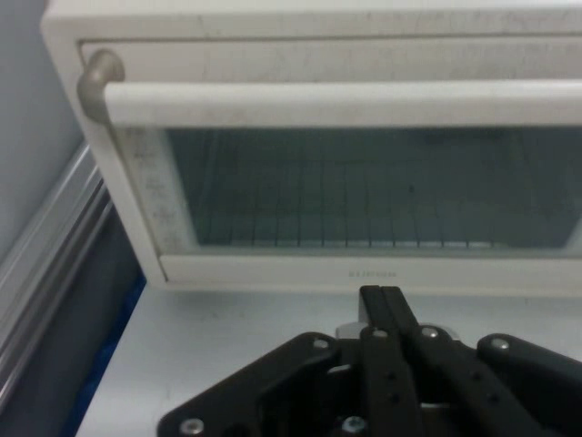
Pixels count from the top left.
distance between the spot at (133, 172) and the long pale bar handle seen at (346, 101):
18.6cm.
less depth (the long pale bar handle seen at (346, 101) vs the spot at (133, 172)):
The long pale bar handle seen at (346, 101).
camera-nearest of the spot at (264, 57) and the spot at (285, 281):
The spot at (264, 57).
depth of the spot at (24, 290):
65.5cm.
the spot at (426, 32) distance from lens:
32.4cm.
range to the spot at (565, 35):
32.2cm.
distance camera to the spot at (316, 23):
32.2cm.
